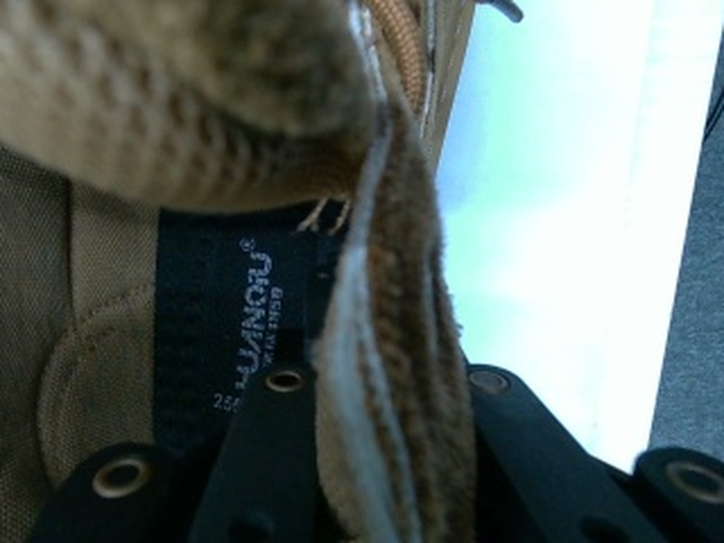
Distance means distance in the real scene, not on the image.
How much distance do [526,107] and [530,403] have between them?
162mm

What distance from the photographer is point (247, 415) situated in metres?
0.068

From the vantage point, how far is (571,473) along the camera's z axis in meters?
0.061

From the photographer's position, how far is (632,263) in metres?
0.220

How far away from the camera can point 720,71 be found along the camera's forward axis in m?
0.779

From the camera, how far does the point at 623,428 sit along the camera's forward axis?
23.8 centimetres

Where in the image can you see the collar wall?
(392, 408)

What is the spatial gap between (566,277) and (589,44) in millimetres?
94

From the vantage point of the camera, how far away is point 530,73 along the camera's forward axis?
20.3 cm

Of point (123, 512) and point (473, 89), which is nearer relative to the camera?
point (123, 512)

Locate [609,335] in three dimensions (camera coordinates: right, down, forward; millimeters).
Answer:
(109, 29, 228)

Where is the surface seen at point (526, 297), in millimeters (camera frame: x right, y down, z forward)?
(72, 12, 226)

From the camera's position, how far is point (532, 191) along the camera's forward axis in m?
0.214

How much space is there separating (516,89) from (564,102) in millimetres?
20

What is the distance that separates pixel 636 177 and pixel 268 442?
7.99 inches

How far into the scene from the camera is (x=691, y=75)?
0.666ft

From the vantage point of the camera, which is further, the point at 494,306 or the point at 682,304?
the point at 682,304

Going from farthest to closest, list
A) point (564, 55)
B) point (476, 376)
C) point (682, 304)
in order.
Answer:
point (682, 304) → point (564, 55) → point (476, 376)
